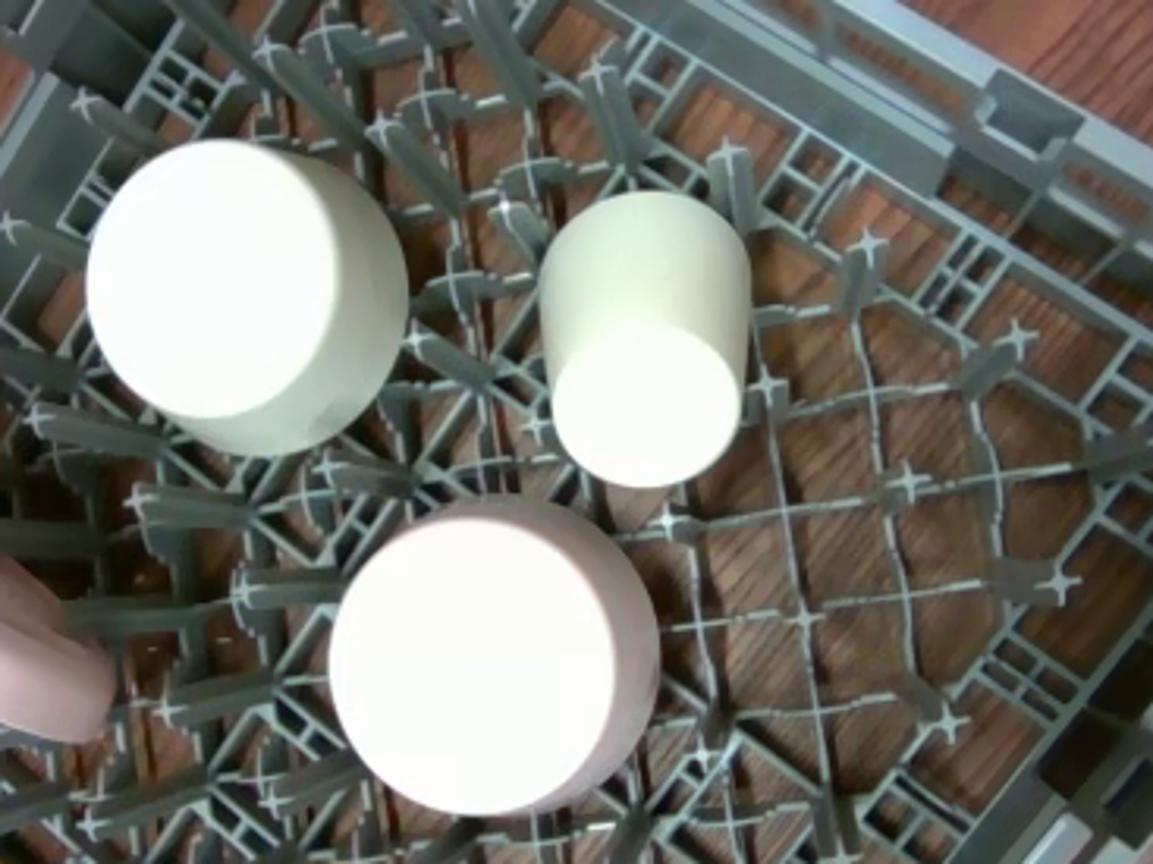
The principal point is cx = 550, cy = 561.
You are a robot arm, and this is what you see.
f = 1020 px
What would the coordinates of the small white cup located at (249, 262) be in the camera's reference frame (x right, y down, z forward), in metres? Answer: (-0.105, -0.104, 0.354)
